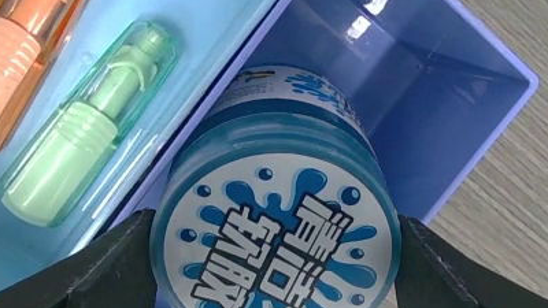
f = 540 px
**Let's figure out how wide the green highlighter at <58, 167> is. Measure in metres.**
0.024

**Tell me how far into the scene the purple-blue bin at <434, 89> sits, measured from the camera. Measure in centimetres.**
19.9

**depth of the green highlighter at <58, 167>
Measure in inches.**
7.6

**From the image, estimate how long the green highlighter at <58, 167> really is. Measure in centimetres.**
8.6

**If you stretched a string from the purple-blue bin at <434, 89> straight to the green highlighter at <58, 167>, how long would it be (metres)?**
0.140

